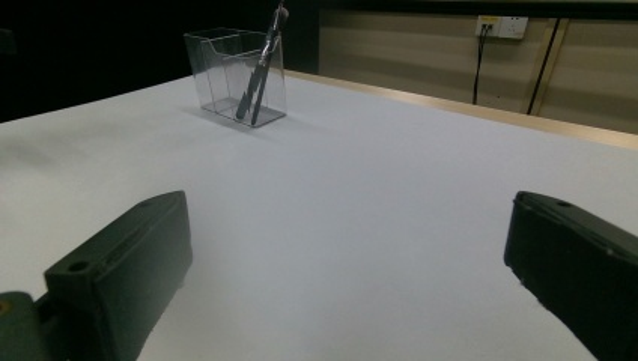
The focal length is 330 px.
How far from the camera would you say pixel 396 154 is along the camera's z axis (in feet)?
1.111

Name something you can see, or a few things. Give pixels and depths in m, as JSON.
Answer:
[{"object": "organizer", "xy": [235, 77], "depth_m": 0.384}, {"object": "pen", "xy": [259, 71], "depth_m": 0.384}]

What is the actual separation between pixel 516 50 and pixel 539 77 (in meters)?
0.136

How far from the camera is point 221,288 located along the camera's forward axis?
0.668 feet

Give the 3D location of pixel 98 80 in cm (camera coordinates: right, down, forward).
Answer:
(-51.4, -23.3, 75.9)

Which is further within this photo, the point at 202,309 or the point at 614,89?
the point at 614,89

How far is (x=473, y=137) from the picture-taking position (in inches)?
14.34

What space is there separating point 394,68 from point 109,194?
150.8cm

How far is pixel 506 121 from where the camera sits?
445 mm

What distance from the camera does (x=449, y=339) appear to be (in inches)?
6.64

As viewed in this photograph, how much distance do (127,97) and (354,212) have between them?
469 millimetres

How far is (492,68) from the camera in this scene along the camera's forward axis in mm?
1327

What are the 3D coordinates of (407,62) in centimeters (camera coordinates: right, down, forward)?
(41.5, -55.1, 152.9)

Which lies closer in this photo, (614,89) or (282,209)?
(282,209)

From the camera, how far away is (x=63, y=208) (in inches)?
10.98

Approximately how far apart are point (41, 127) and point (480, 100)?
1476 mm

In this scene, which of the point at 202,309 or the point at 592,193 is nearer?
the point at 202,309

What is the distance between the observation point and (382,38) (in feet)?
5.083
